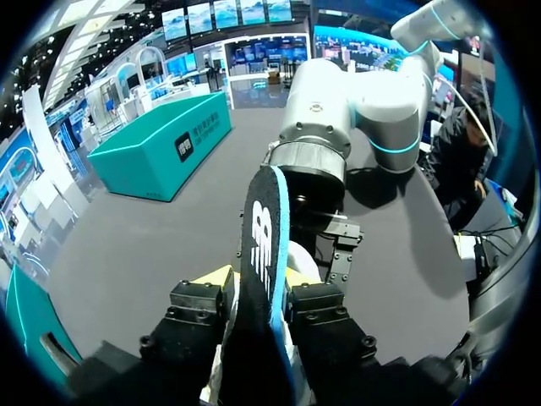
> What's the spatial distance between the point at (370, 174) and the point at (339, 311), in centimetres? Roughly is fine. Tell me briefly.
approx 37cm
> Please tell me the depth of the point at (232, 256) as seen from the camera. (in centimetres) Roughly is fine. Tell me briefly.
I'd say 25cm.
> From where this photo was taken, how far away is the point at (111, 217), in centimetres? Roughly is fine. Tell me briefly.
Estimated at 32cm.
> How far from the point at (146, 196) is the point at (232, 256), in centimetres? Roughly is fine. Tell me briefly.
26cm or so.
